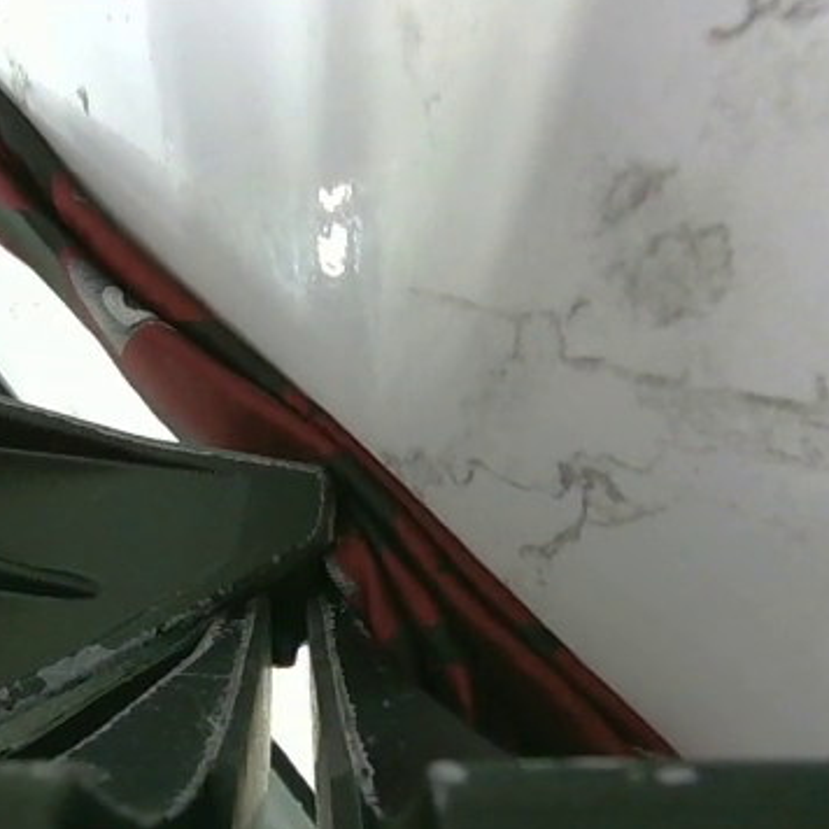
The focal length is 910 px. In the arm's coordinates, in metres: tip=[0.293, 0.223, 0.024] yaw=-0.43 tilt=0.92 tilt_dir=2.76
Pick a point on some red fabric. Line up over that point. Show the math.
Red fabric: pixel (455, 627)
Going straight down, the gripper lands at: (291, 599)
Error right in the picture ≈ 0.026 m
Error up in the picture ≈ 0.020 m (as if seen from straight overhead; perspective puts the point's pixel below the landing spot)
Picture right, in the arm's axes = (cos(yaw), sin(yaw)) = (cos(-0.43), sin(-0.43)) = (0.909, -0.417)
Picture up, in the arm's axes = (-sin(yaw), cos(yaw)) = (0.417, 0.909)
Move = error right · picture right + error up · picture up = 0.026 · (0.909, -0.417) + 0.020 · (0.417, 0.909) = (0.032, 0.007) m
Goal = tip + move = (0.293, 0.223) + (0.032, 0.007) = (0.325, 0.230) m
Length of the move = √(0.032² + 0.007²) = 0.033 m
Lined up already (within 0.02 m)? 0.033 ≥ 0.02, so no
